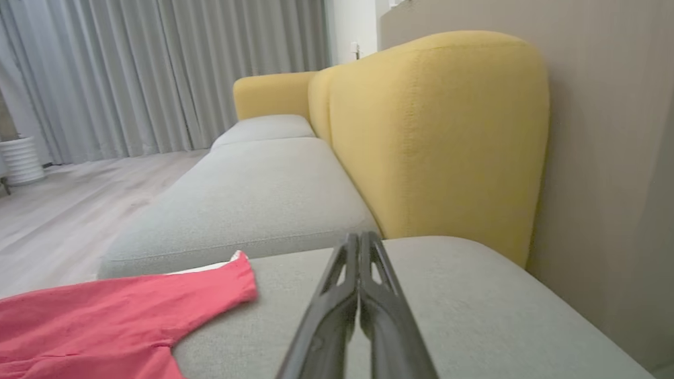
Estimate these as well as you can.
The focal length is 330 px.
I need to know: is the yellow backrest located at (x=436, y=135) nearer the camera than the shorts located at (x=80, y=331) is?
No
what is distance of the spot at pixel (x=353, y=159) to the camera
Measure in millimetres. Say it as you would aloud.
One thousand twenty-eight millimetres
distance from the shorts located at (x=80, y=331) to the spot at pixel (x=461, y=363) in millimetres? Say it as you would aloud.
Three hundred sixty-four millimetres
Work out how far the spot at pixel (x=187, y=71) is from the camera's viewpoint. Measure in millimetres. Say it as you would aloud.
Three thousand four hundred sixty-eight millimetres
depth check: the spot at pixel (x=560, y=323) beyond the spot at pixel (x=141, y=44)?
No
